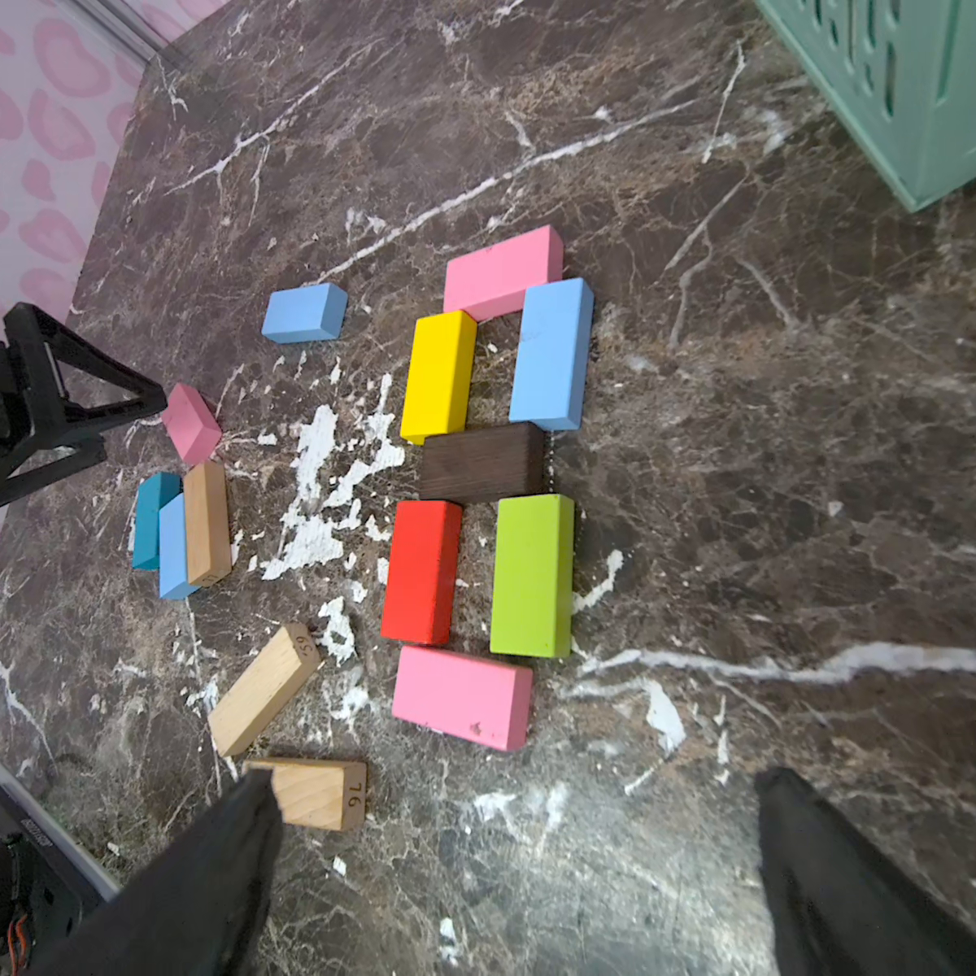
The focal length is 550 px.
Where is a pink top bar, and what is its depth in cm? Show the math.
Location: (503, 271)
Edges: (444, 300), (563, 257)
Size in the image = sqrt((563 - 444)**2 + (300 - 257)**2) = 127 px
Physical size ~ 6.4 cm
Depth = focal length * physical size / size in the image = 550 * 6.4 / 127 = 27.7 cm
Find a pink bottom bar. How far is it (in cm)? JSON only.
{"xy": [460, 697], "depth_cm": 22.5}
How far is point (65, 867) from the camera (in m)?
0.365
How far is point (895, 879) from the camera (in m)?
0.069
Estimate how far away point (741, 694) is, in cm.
18.6
